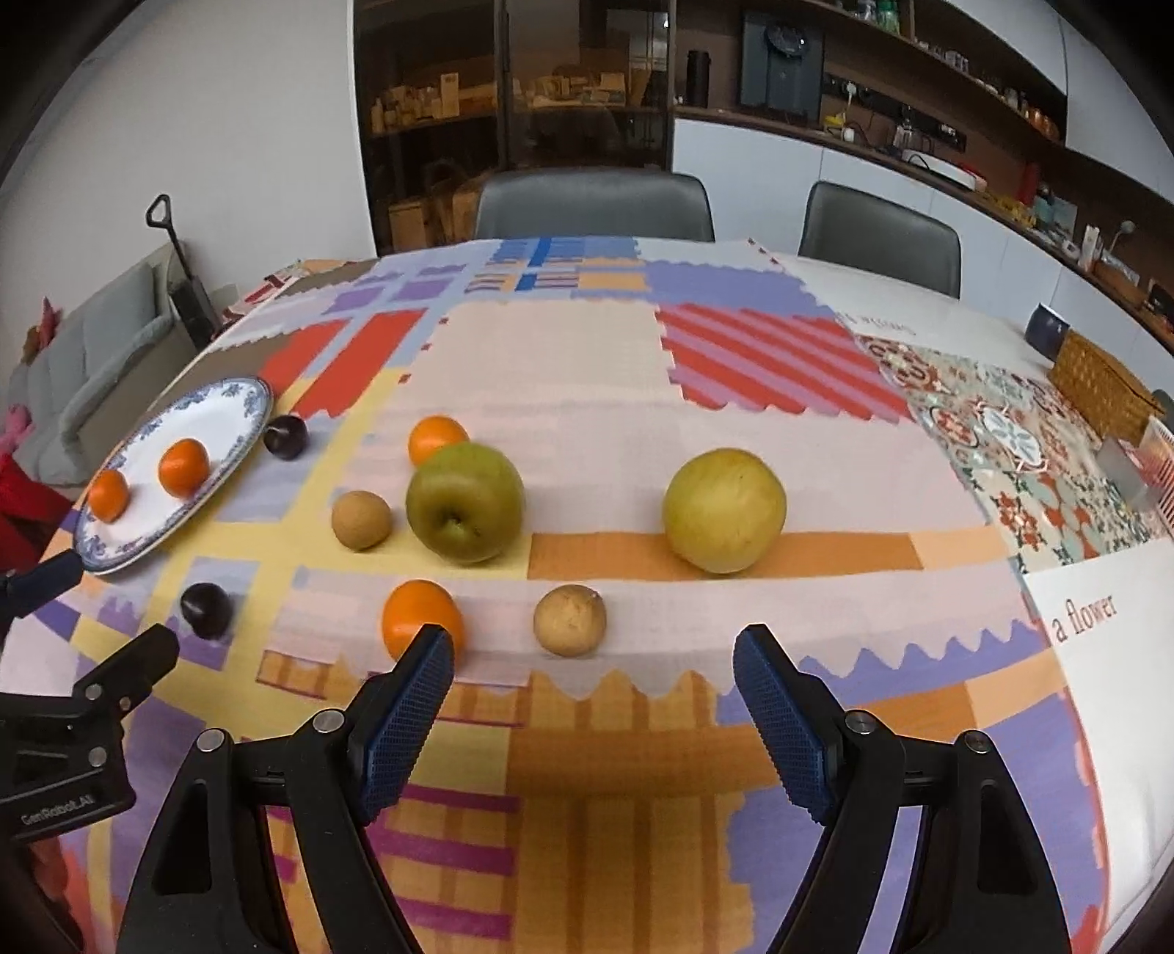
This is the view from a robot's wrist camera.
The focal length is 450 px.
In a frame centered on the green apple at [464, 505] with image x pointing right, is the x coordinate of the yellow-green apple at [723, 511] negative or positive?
positive

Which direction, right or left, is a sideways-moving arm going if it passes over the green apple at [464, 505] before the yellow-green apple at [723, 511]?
right

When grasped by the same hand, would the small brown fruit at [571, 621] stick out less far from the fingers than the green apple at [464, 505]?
yes

